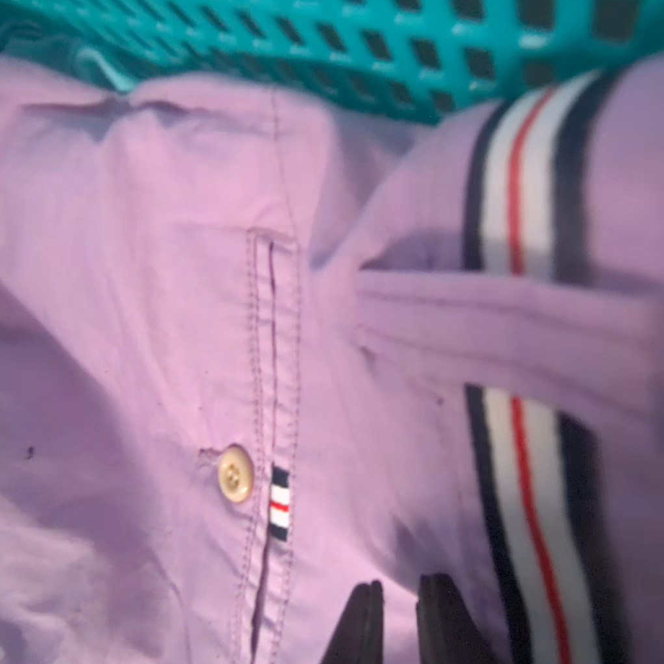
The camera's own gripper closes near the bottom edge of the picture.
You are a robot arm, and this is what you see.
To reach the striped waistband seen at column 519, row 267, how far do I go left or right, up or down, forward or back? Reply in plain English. 1 inch to the right, 3 inches up and 1 inch forward, gripper frame.
